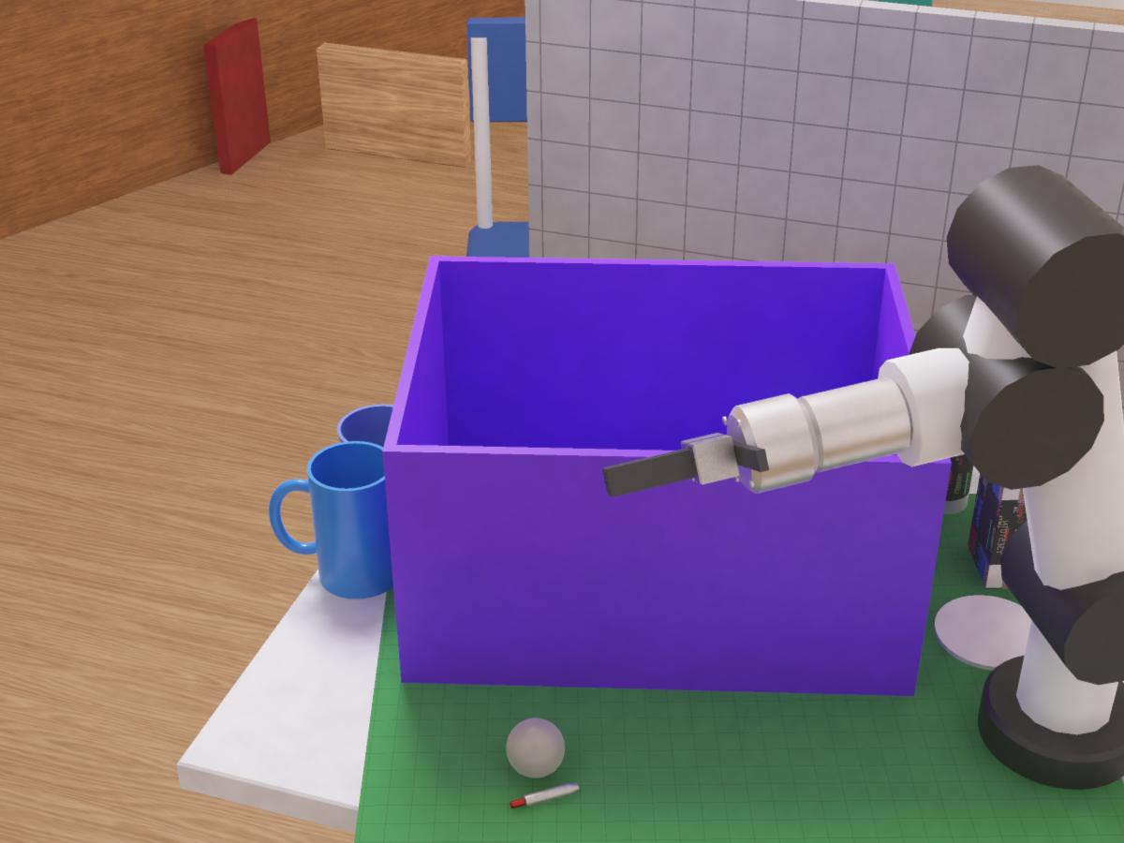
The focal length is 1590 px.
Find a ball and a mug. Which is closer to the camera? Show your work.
Ball: at (535, 747), depth ≈ 113.4 cm
Mug: at (344, 519), depth ≈ 128.5 cm
Comparison: 113.4 < 128.5
Answer: ball
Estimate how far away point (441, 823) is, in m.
1.123
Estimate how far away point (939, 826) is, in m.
1.119
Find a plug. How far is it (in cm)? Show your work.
Pixel: (545, 795)
Edges: (511, 805), (578, 786)
Apparent size = sqrt((578 - 511)^2 + (805 - 786)^2) = 70 px
Actual size ≈ 5.1 cm
Depth = focal length * actual size / apparent size = 1590 * 5.1 / 70 = 115.8 cm
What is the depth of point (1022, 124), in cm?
157.1
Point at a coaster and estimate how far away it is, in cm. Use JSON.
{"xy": [983, 629], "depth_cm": 128.9}
